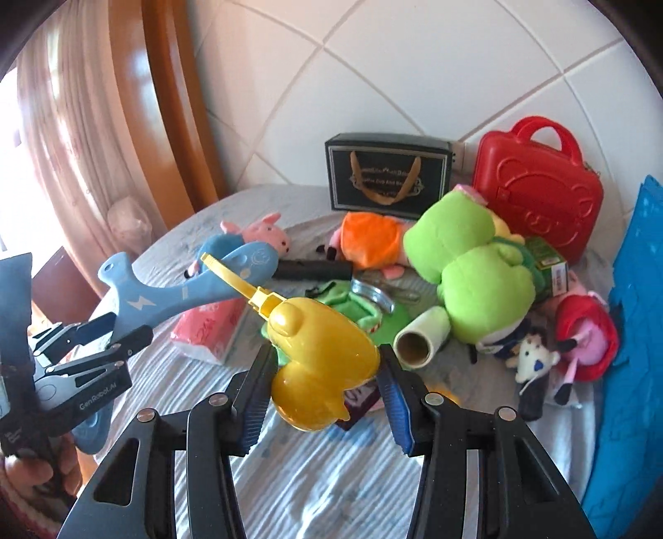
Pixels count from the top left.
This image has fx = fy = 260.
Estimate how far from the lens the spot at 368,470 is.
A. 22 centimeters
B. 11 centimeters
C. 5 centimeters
A.

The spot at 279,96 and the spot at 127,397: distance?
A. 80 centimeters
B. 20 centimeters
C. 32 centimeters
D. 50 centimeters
A.

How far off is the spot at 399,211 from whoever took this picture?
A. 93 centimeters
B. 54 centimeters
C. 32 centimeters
B.

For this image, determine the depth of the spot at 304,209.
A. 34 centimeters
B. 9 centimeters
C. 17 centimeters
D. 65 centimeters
D.

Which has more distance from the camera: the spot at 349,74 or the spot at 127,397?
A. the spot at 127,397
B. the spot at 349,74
B.

